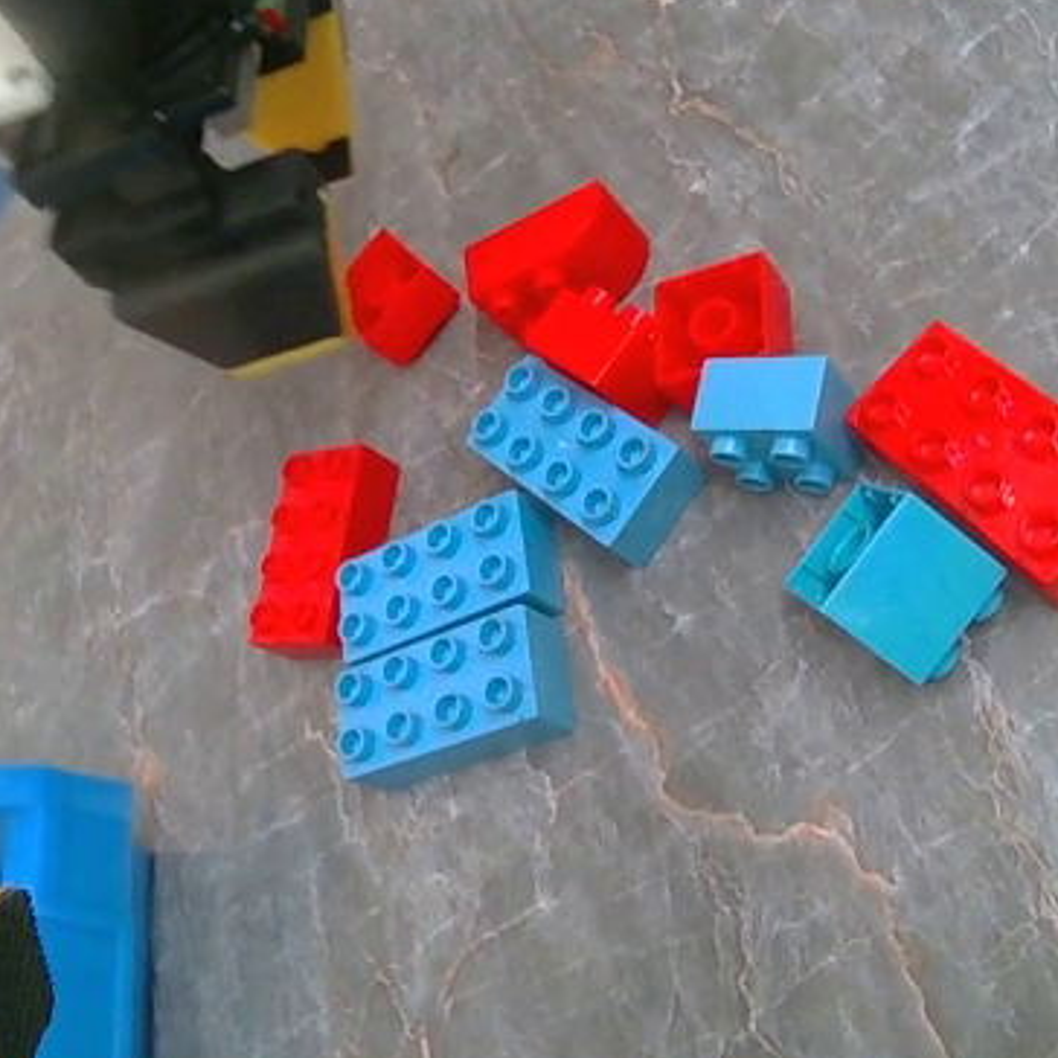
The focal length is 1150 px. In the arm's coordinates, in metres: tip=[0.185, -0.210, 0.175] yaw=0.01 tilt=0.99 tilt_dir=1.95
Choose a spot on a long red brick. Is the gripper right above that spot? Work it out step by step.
Long red brick: at (1010, 460)
Spot straight below the gripper: (1021, 1005)
Gap right in the picture ≈ 0.019 m
Gap up in the picture ≈ 0.108 m
Picture right, in the arm's axes = (cos(yaw), sin(yaw)) = (cos(0.01), sin(0.01)) = (1.000, 0.010)
Picture up, in the arm's axes = (-sin(yaw), cos(yaw)) = (-0.010, 1.000)
Move = gap right · picture right + gap up · picture up = 0.019 · (1.000, 0.010) + 0.108 · (-0.010, 1.000) = (0.018, 0.108) m
Goal = tip + move = (0.185, -0.210) + (0.018, 0.108) = (0.203, -0.102) m
Length of the move = √(0.018² + 0.108²) = 0.109 m
Lined up (within 0.02 m)? 0.109 ≥ 0.02, so no
